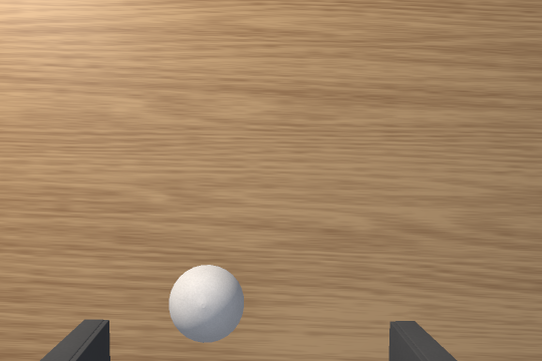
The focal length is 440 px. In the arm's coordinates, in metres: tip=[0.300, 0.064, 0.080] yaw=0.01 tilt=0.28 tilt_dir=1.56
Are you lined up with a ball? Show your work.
Ball: at (206, 303)
Where the gripper would land: (248, 311)
Gap right in the image ≈ -0.020 m
Gap up in the image ≈ 0.007 m
Image right, in the arm's axes = (cos(yaw), sin(yaw)) = (cos(0.01), sin(0.01)) = (1.000, 0.010)
Image up, in the arm's axes = (-sin(yaw), cos(yaw)) = (-0.010, 1.000)
Move = gap right * image right + gap up * image up = -0.020 * (1.000, 0.010) + 0.007 * (-0.010, 1.000) = (-0.020, 0.007) m
Goal = tip + move = (0.300, 0.064) + (-0.020, 0.007) = (0.280, 0.071) m
Distance to move = sqrt((-0.020)^2 + 0.007^2) = 0.021 m
Lined up (within 0.02 m)? 0.021 >= 0.02, so no
